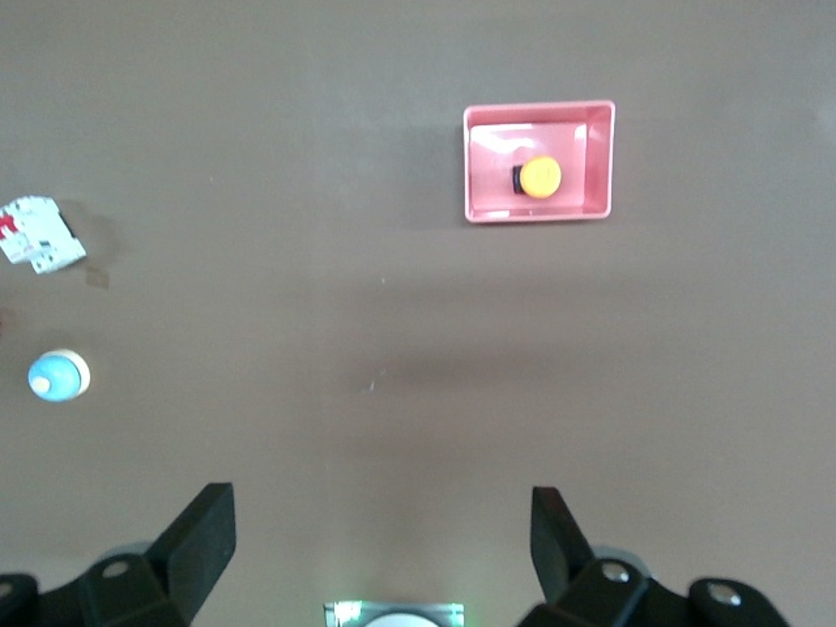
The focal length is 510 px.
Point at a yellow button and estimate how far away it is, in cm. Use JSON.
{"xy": [541, 175], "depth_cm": 48.5}
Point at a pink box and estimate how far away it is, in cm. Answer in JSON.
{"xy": [567, 131], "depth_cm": 54.8}
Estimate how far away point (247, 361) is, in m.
0.63
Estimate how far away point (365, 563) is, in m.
0.69
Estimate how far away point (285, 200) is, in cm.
58.4
